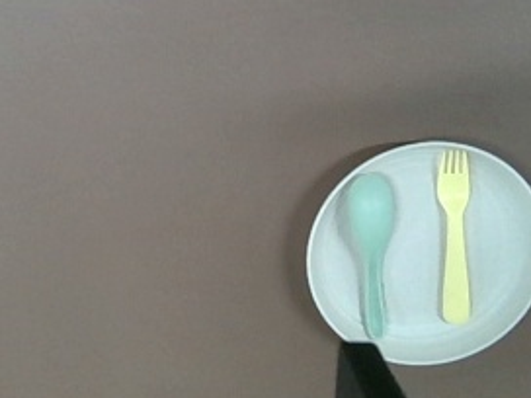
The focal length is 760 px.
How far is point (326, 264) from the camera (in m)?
0.641
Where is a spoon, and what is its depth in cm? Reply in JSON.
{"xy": [371, 196], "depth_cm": 62.4}
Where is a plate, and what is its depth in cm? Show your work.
Location: (504, 221)
Edge pixels: (427, 141), (427, 363)
Apparent size = 363 - 141 = 222 px
Physical size ~ 19.2 cm
Distance from the camera = focal length * physical size / apparent size = 760 * 19.2 / 222 = 65.7 cm
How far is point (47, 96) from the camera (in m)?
0.627
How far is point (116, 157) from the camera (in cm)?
63.6
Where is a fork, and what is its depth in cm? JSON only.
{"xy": [453, 162], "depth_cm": 62.1}
